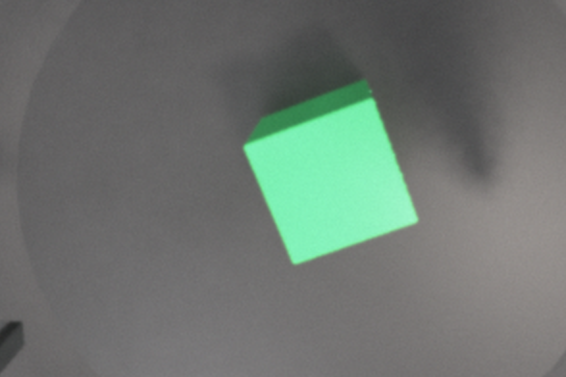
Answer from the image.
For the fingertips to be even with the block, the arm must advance 14 mm.
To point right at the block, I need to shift 3 mm right and 25 mm up.
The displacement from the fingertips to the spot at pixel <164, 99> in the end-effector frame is 35 mm left, 35 mm up and 42 mm forward.
